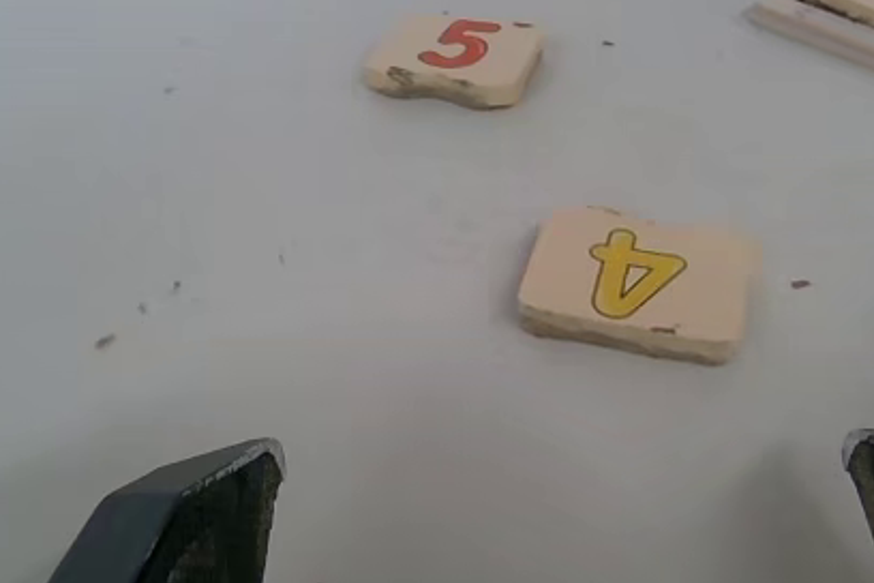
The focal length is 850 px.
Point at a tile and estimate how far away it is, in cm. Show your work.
Position in the image: (620, 281)
Opposite edges: (528, 265), (745, 302)
Span in the image = √((745 - 528)² + (302 - 265)²) = 220 px
True span ≈ 3.5 cm
Depth = focal length · true span / span in the image = 850 · 3.5 / 220 = 13.5 cm
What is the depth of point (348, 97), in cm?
18.2
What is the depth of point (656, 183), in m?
0.159
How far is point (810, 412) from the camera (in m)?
0.123
